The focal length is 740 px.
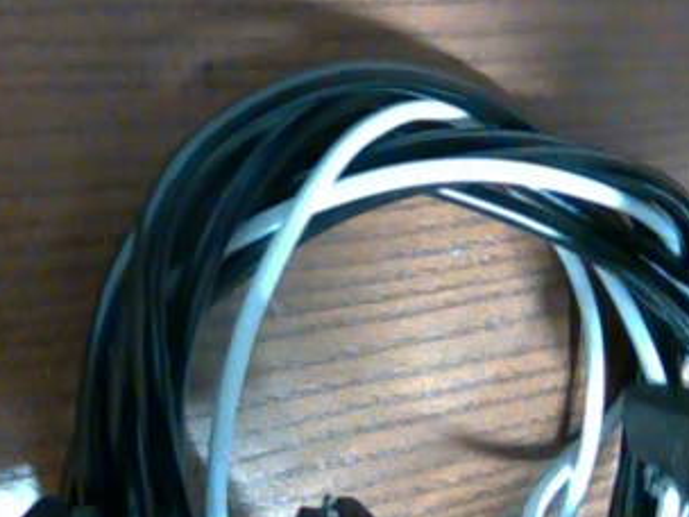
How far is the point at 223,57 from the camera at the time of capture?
0.354 ft

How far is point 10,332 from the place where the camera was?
97mm

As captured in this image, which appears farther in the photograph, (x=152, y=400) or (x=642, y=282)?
(x=642, y=282)

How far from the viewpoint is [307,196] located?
101 millimetres

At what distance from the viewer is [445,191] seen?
0.119 meters

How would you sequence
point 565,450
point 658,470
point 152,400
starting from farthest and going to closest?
point 565,450, point 658,470, point 152,400

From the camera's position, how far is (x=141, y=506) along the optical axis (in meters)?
0.090

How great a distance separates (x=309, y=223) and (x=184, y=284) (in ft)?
0.070

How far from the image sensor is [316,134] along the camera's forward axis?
0.106 m

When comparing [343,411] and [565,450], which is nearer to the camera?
[343,411]

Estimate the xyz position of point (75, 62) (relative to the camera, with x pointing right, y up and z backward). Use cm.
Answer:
(-3.7, 2.7, -9.7)

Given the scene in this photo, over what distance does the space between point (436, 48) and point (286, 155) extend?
0.128 ft

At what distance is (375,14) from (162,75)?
0.037 meters

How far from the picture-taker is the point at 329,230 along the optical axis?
121 millimetres

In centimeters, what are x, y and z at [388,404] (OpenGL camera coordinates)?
(0.7, -2.6, -13.2)

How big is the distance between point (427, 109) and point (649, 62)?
0.060m

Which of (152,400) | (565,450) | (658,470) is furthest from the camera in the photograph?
(565,450)

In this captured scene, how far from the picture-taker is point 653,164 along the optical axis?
0.156 metres

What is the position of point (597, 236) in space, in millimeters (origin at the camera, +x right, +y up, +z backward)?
(39, 3, -128)

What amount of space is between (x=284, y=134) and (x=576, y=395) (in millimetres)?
83

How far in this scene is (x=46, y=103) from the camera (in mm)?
95
